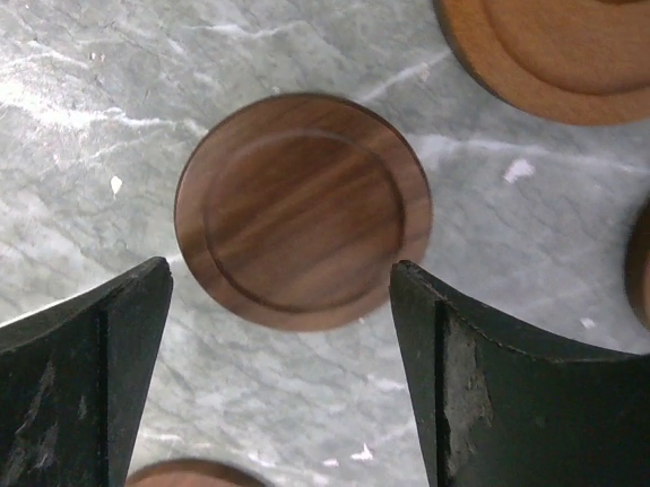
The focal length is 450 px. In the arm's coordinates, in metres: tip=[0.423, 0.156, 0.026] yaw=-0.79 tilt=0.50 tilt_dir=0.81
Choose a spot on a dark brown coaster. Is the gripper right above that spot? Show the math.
Dark brown coaster: pixel (302, 199)
Where the gripper would land: (288, 248)
Offset right in the picture ≈ 0.004 m
Offset up in the picture ≈ 0.018 m
Picture right, in the arm's axes = (cos(yaw), sin(yaw)) = (cos(-0.79), sin(-0.79)) = (0.704, -0.710)
Picture up, in the arm's axes = (-sin(yaw), cos(yaw)) = (0.710, 0.704)
Move = offset right × picture right + offset up × picture up = 0.004 × (0.704, -0.710) + 0.018 × (0.710, 0.704) = (0.016, 0.010) m
Target = tip + move = (0.423, 0.156) + (0.016, 0.010) = (0.439, 0.166) m
Distance to move = √(0.016² + 0.010²) = 0.019 m
Lined up (within 0.02 m)? 0.019 < 0.02, so yes
